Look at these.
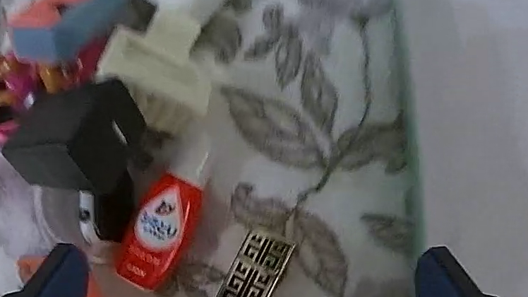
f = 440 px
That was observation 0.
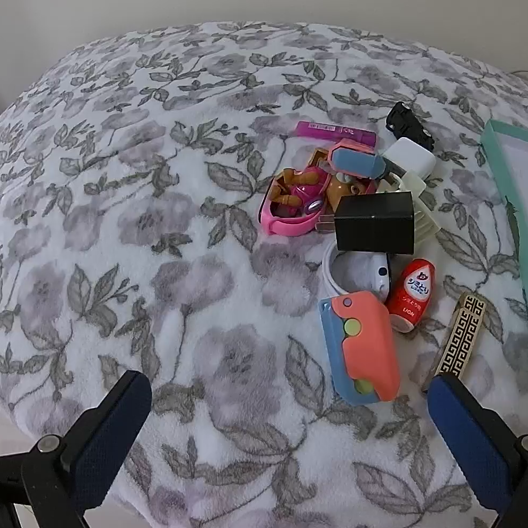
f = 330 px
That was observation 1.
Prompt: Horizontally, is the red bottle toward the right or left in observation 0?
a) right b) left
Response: b)

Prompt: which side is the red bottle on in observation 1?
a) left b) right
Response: b)

